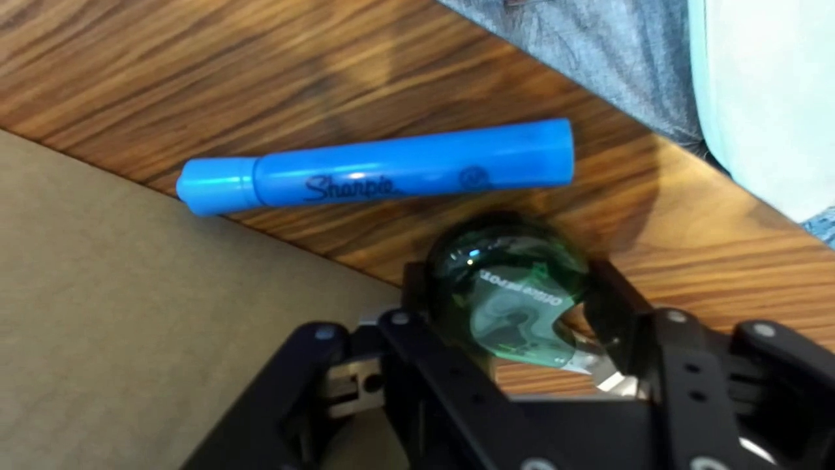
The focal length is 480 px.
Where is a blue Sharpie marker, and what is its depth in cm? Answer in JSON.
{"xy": [404, 162], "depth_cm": 13.5}
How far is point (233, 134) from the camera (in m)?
0.151
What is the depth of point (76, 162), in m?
0.162
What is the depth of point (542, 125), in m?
0.131
